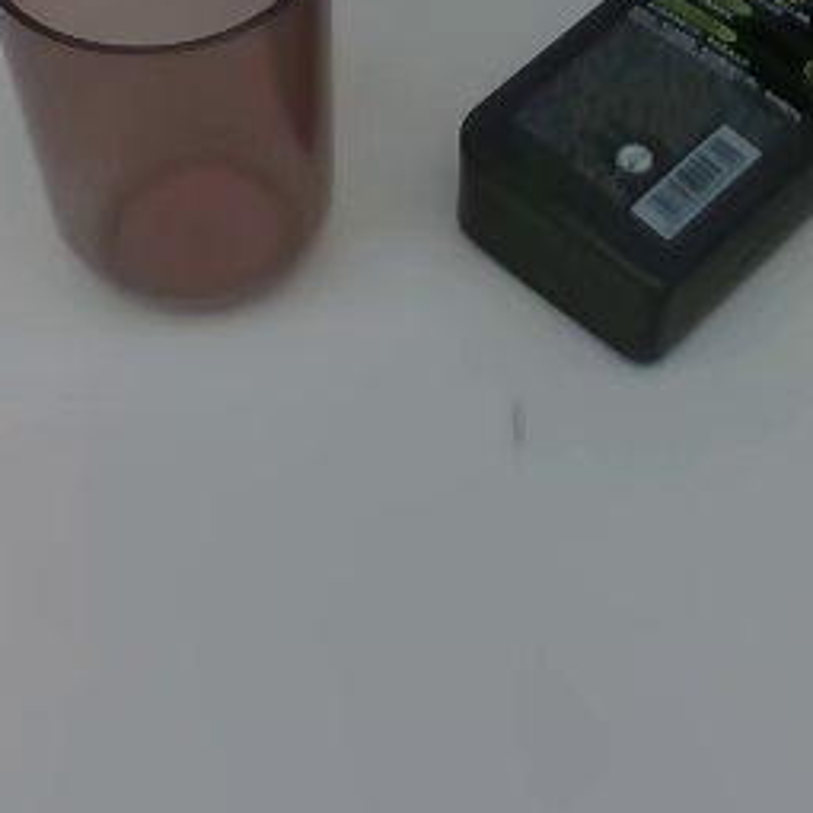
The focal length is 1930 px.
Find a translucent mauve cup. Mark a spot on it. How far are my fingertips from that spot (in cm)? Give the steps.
Where the fingertips would meet: pixel (498, 665), depth ≈ 12.4 cm
Translucent mauve cup: pixel (161, 74), depth ≈ 36.2 cm
Forward = object depth - fingertip depth = 36.2 - 12.4 = 23.8 cm
Right of the fingertips ≈ -5.7 cm
Down from the fingertips ≈ -5.2 cm
Total distance = √(forward² + right² + down²) = √(23.8² + (-5.7)² + (-5.2)²) = 25.0 cm
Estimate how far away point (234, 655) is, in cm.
38.7
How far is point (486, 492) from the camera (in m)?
0.413
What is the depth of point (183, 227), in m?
0.408
